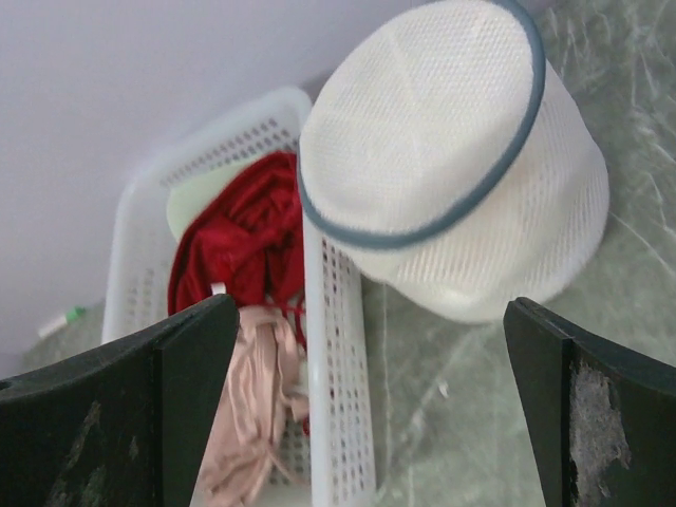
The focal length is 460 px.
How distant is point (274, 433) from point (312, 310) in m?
0.144

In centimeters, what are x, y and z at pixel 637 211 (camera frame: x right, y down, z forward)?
(19.1, -2.7, 27.3)

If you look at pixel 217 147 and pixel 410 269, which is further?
pixel 217 147

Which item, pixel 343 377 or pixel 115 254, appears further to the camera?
pixel 115 254

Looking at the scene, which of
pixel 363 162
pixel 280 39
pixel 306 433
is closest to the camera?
pixel 363 162

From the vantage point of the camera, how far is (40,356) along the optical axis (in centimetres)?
79.2

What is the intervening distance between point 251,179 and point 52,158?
0.177m

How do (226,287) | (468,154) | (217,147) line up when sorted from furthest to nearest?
(226,287) > (217,147) > (468,154)

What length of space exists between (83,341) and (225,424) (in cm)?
41.1

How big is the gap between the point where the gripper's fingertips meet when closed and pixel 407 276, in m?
0.108

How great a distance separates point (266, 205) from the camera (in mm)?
441

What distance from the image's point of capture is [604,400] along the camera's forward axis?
0.078 m

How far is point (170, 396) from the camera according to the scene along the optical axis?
0.362 ft

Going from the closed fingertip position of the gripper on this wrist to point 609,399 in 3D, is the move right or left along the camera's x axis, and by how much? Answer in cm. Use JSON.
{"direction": "right", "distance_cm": 3.7}

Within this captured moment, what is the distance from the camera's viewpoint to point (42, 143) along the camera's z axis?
416 millimetres

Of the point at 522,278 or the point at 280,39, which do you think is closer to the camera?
the point at 522,278

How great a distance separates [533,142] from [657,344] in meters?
0.145

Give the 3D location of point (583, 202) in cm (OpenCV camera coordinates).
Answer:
(14.5, -3.0, 25.6)

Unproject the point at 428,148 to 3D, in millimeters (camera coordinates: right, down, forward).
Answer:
(49, -57, 245)

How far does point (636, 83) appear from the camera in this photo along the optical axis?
289mm

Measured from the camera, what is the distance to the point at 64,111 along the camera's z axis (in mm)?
386

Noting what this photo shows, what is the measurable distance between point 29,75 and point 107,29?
0.075m

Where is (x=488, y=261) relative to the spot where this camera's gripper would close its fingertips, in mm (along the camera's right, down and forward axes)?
(72, -14, 94)

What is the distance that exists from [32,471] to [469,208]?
18.0 centimetres

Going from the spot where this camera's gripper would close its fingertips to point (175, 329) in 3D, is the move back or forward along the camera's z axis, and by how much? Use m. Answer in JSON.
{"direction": "back", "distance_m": 0.032}

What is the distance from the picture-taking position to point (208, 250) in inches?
18.75

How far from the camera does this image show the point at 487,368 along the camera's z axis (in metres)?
0.315
